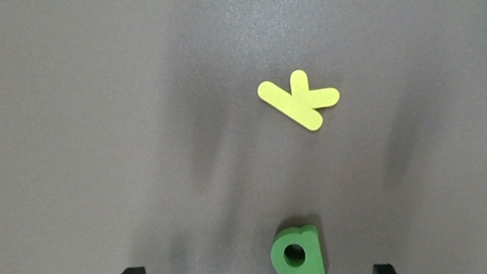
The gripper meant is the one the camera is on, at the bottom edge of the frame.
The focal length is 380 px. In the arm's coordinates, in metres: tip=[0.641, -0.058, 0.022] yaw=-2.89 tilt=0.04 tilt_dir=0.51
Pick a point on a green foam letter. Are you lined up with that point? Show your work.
Green foam letter: at (296, 251)
Where the gripper would land: (266, 244)
Error right in the image ≈ 0.015 m
Error up in the image ≈ -0.003 m
Image right, in the arm's axes = (cos(yaw), sin(yaw)) = (cos(-2.89), sin(-2.89)) = (-0.969, -0.249)
Image up, in the arm's axes = (-sin(yaw), cos(yaw)) = (0.249, -0.969)
Move = error right * image right + error up * image up = 0.015 * (-0.969, -0.249) + (-0.003) * (0.249, -0.969) = (-0.015, -0.001) m
New position = tip + move = (0.641, -0.058) + (-0.015, -0.001) = (0.626, -0.059) m
Length of the move = sqrt((-0.015)^2 + (-0.001)^2) = 0.015 m
Lined up (within 0.02 m)? 0.015 < 0.02, so yes
